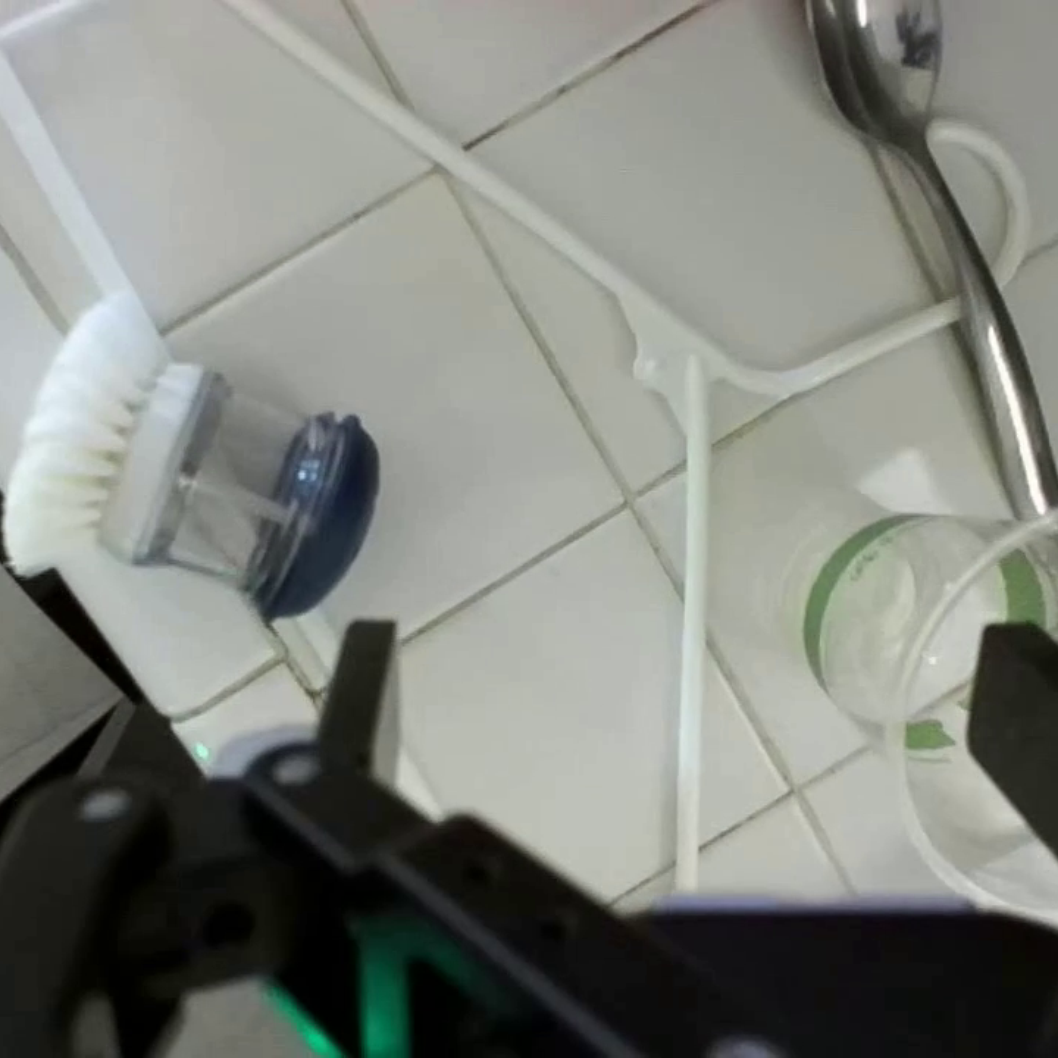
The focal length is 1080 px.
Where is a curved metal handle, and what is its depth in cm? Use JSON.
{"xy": [997, 354], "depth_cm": 32.4}
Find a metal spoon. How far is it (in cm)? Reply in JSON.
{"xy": [879, 56], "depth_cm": 29.4}
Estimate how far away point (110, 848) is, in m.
0.099
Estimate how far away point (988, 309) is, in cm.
31.9
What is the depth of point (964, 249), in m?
0.314
